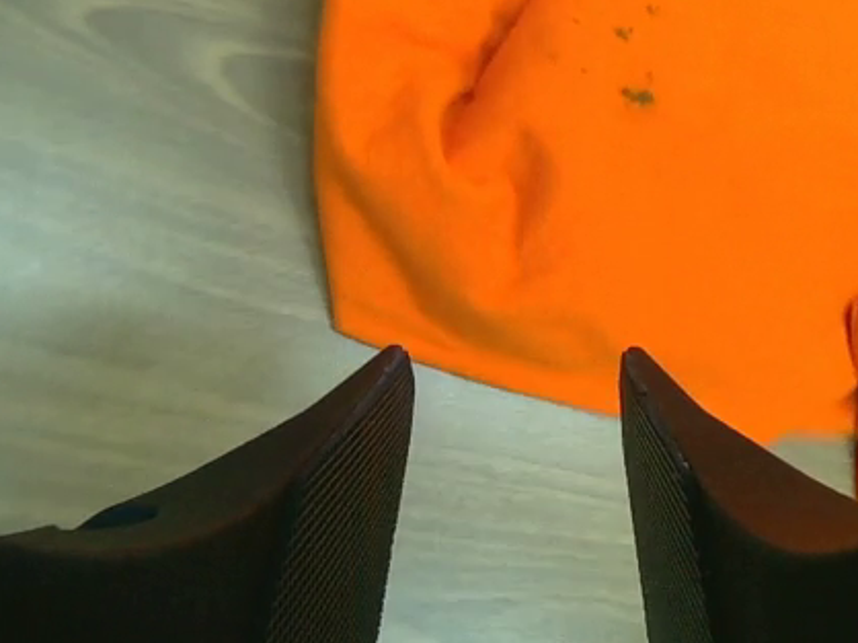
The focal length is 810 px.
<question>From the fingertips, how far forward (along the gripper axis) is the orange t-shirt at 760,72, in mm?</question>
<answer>Still 179 mm.</answer>
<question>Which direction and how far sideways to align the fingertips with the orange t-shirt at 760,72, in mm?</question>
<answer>For the orange t-shirt at 760,72: 91 mm right.</answer>
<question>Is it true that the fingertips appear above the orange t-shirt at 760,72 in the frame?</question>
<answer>No.</answer>
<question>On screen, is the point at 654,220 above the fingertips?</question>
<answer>Yes.</answer>
